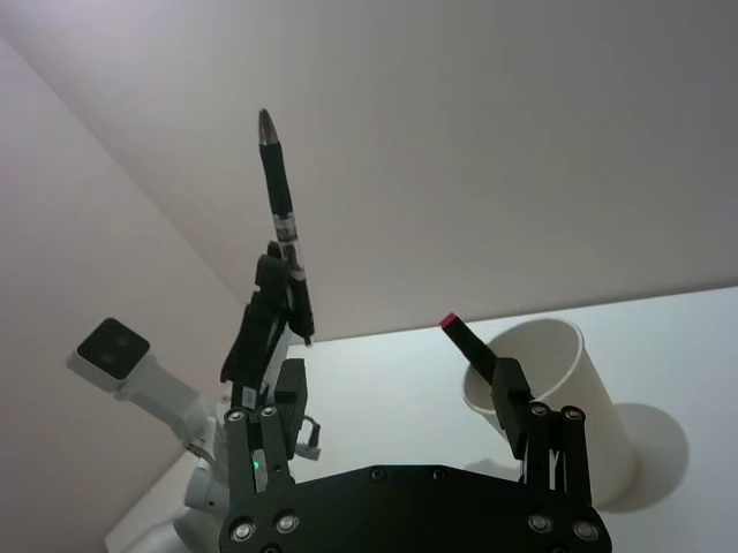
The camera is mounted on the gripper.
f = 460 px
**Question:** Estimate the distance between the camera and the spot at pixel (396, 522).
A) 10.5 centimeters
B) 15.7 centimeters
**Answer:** A) 10.5 centimeters

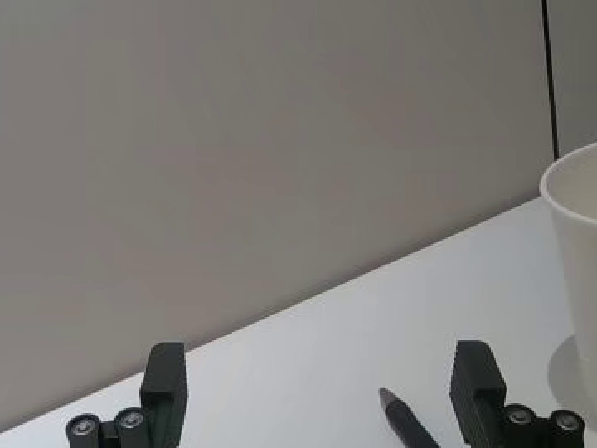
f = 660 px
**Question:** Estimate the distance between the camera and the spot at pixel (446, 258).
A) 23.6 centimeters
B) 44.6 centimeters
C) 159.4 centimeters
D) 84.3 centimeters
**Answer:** B) 44.6 centimeters

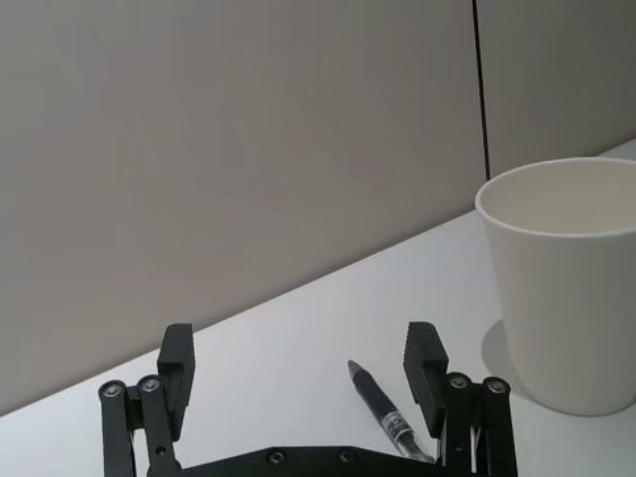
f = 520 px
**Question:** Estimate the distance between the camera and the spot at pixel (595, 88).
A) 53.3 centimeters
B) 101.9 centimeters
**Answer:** A) 53.3 centimeters

